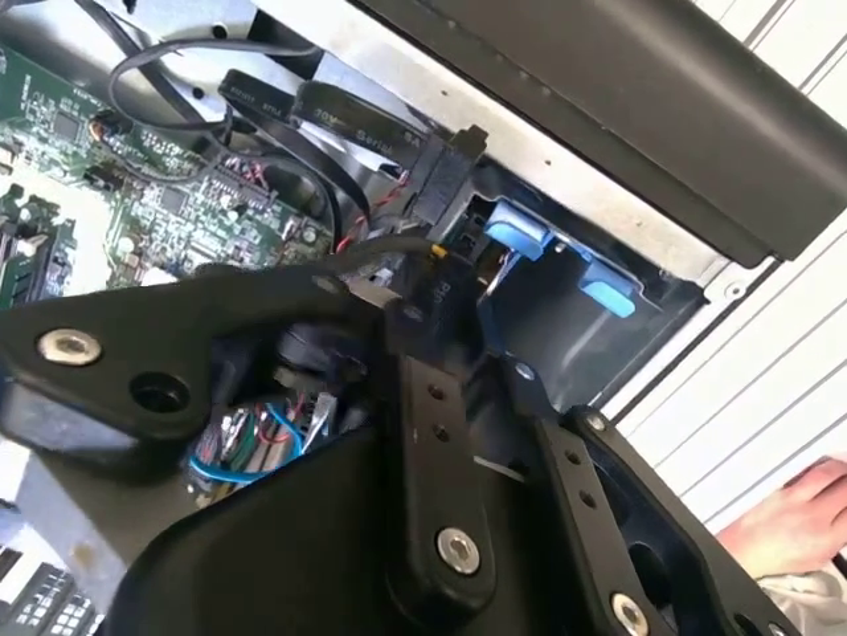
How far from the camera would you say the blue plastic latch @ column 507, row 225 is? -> ~0.140 metres
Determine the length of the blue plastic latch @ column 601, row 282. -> ~0.017 metres
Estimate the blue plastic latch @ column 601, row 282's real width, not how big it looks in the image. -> ~0.011 metres
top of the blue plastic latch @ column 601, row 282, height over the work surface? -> ~0.149 metres
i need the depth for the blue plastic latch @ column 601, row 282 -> ~0.145 metres
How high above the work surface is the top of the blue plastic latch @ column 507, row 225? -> ~0.146 metres
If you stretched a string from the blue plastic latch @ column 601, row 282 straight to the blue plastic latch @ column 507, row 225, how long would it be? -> ~0.031 metres
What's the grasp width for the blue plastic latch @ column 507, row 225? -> ~0.010 metres
